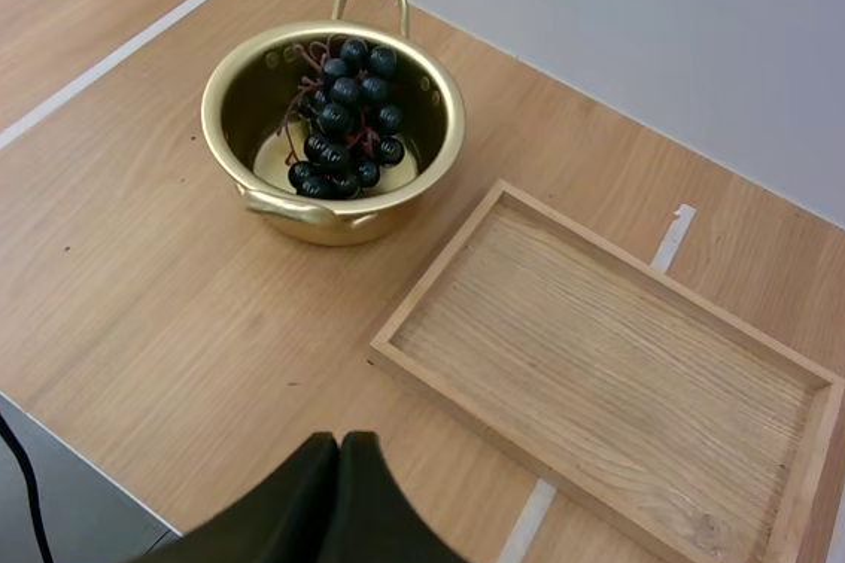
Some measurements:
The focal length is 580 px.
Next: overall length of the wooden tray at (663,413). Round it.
26 cm.

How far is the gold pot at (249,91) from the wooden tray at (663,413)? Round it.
35 cm.

